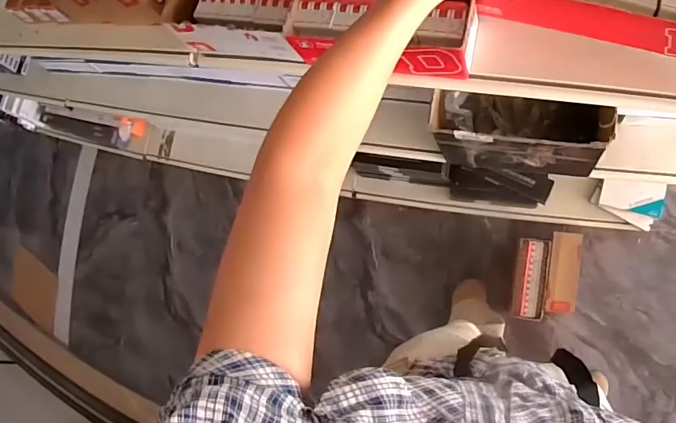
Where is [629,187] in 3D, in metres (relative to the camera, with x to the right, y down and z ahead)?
(0.760, -0.044, 1.122)

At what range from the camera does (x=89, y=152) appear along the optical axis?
6.737 feet

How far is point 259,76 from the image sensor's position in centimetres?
111.3

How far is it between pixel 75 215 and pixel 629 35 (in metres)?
2.21

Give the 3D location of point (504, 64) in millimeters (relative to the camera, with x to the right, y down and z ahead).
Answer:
(197, -176, 540)

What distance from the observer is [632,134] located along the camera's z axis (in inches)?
31.09

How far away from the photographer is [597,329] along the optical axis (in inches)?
51.54

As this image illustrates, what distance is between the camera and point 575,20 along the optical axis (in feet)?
1.55

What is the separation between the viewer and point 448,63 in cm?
52.3

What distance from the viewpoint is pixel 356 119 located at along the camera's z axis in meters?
0.40

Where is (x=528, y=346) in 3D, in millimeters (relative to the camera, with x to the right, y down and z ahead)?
(511, 401, 1285)

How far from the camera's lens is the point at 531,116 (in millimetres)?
767

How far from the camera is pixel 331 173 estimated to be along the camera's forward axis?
0.39 meters
